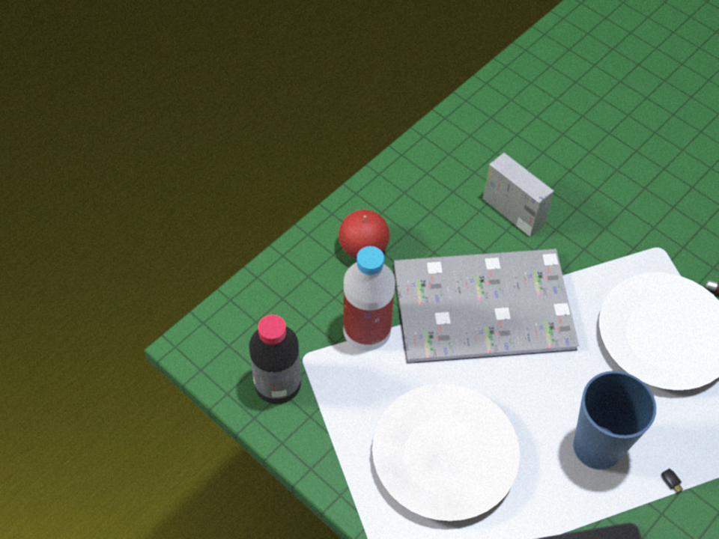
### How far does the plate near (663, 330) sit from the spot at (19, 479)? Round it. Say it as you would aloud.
Four feet

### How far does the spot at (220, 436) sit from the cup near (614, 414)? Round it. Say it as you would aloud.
Four feet

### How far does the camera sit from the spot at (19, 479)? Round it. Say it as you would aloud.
Seven feet

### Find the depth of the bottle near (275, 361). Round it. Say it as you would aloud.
Four feet

